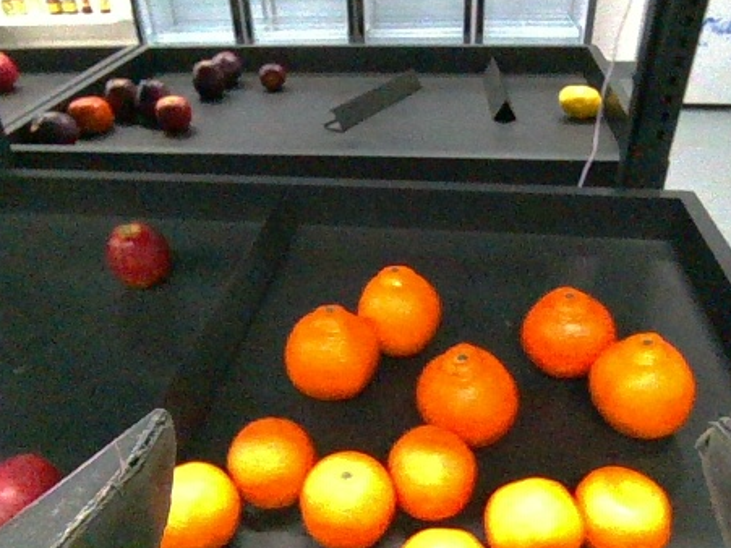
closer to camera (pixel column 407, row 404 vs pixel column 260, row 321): pixel column 407, row 404
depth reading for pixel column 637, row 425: 0.576 m
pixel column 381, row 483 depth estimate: 0.513 m
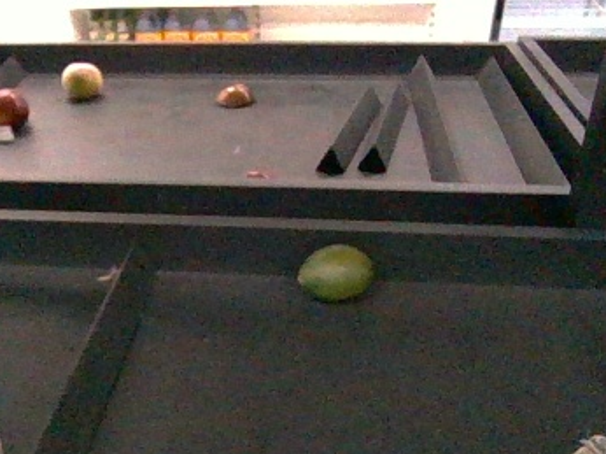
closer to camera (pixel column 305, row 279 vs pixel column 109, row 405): pixel column 109, row 405
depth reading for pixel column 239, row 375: 0.718 m
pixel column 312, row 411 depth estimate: 0.674 m
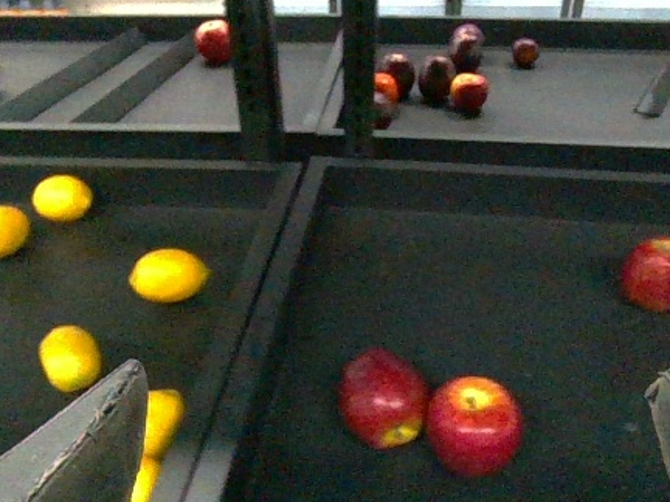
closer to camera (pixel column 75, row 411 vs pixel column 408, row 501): pixel column 75, row 411
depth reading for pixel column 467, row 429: 0.526 m
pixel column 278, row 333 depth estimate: 0.644 m
